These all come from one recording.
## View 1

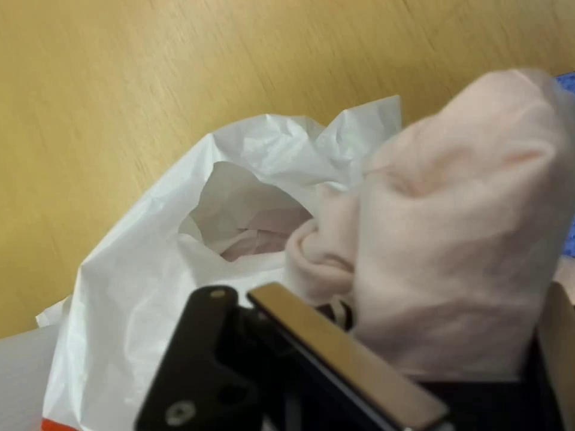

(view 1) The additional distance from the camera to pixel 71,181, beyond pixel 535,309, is 32.4 cm.
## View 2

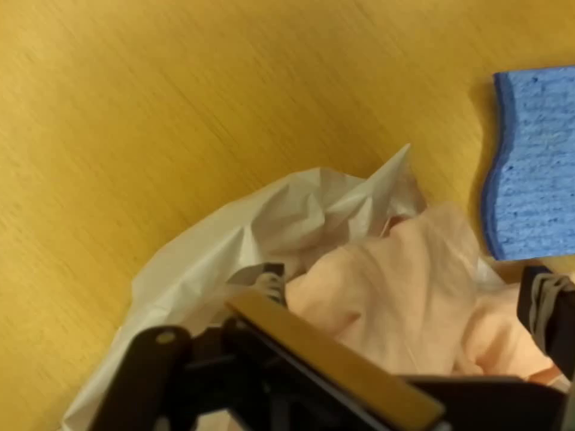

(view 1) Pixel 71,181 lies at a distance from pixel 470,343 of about 40.8 cm.
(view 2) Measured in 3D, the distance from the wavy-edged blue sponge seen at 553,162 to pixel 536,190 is 1.9 cm.
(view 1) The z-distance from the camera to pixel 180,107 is 37.3 cm.
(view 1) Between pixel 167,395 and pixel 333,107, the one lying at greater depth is pixel 333,107.
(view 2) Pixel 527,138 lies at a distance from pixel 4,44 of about 32.7 cm.
